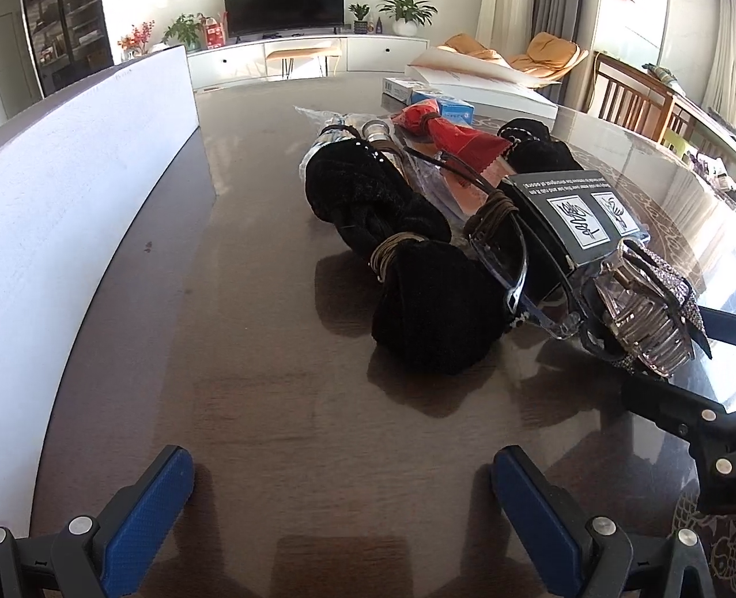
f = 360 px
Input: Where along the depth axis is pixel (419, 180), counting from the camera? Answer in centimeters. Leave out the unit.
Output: 21.4
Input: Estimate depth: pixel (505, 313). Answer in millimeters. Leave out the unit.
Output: 119
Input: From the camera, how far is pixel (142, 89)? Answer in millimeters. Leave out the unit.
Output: 191
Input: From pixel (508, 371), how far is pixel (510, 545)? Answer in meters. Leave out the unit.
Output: 0.070
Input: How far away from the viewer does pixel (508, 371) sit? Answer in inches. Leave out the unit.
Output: 5.4
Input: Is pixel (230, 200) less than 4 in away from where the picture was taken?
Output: no
